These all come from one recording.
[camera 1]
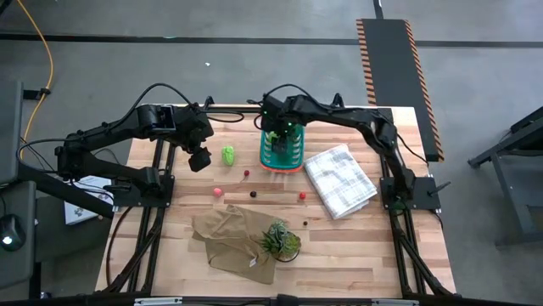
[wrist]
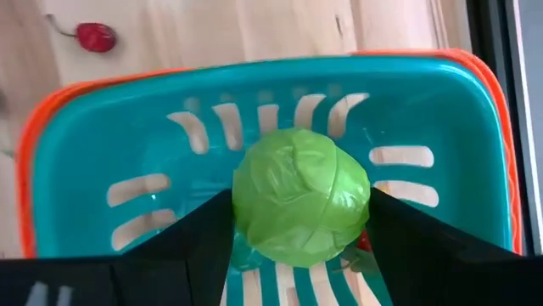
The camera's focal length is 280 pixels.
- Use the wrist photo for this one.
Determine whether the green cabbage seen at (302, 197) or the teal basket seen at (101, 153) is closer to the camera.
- the green cabbage
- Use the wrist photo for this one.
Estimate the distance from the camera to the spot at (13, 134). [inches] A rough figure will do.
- 8 in
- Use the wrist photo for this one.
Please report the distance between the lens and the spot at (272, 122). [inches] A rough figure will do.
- 8 in
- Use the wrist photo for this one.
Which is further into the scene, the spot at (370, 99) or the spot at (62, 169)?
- the spot at (370, 99)
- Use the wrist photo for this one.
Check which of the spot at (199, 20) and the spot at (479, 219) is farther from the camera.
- the spot at (199, 20)
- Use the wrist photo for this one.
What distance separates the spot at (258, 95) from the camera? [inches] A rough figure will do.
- 5 in
